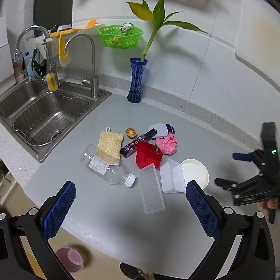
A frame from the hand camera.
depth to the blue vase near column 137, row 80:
447 millimetres
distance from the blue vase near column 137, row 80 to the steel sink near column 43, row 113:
502 millimetres
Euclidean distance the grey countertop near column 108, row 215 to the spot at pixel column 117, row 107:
368 millimetres
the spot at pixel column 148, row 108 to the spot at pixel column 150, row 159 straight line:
258 millimetres
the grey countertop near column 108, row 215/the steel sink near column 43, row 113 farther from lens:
the steel sink
